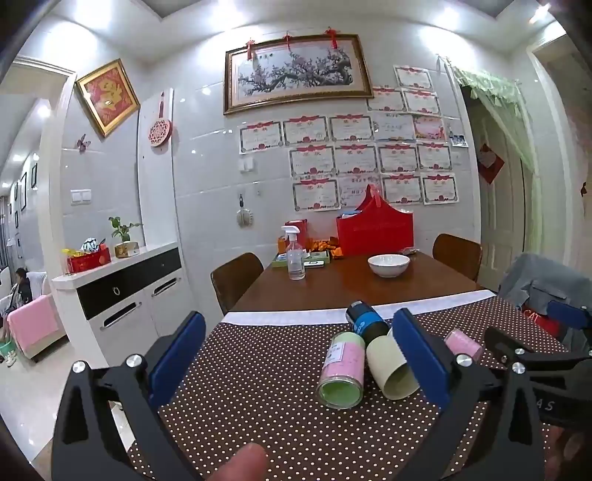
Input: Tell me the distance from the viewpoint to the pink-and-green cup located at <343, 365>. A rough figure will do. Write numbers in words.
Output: two hundred ninety-seven millimetres
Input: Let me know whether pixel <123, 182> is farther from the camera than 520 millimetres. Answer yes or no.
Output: yes
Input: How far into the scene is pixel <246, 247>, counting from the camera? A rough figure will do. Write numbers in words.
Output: one thousand four hundred twenty-two millimetres
